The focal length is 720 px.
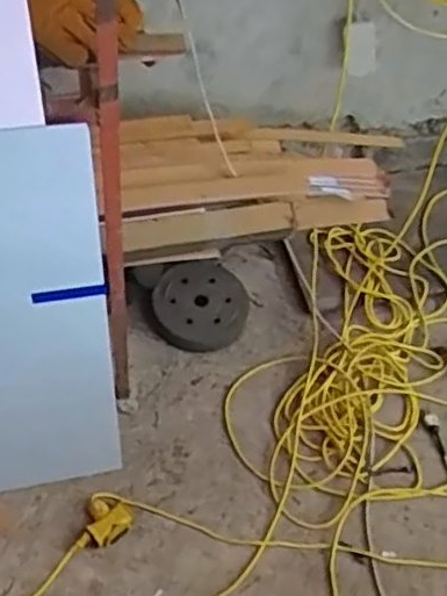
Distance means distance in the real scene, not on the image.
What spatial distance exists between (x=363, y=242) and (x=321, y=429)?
1.601 feet

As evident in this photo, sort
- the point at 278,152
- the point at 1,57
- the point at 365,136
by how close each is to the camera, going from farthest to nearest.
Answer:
the point at 365,136 > the point at 278,152 > the point at 1,57

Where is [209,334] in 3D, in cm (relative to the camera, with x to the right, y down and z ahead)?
(-3.1, 7.9, 158.1)

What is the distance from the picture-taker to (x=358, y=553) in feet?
4.408

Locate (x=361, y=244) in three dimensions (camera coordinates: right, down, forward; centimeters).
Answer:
(32.9, -12.7, 172.7)

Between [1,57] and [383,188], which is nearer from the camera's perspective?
[1,57]

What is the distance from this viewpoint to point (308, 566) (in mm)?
1322

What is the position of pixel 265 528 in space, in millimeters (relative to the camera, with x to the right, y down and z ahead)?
(79, 436, 1357)

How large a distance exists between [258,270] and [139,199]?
43.0cm

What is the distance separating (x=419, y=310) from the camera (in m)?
1.687

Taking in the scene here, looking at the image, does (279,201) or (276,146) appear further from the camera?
(276,146)

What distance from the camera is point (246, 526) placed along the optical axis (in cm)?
135.7

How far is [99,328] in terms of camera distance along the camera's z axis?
1.116 m

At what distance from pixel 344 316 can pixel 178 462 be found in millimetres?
499

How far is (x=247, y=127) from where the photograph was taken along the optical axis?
138.4 cm

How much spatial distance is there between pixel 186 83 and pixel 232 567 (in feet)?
3.027

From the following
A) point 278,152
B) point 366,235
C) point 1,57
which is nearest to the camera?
point 1,57

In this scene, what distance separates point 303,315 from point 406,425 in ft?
1.087

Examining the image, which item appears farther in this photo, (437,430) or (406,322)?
(406,322)

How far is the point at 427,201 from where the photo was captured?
1.886 meters

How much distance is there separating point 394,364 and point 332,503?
1.164 feet

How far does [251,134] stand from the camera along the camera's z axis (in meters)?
1.376

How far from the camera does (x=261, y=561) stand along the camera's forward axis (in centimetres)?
132.3
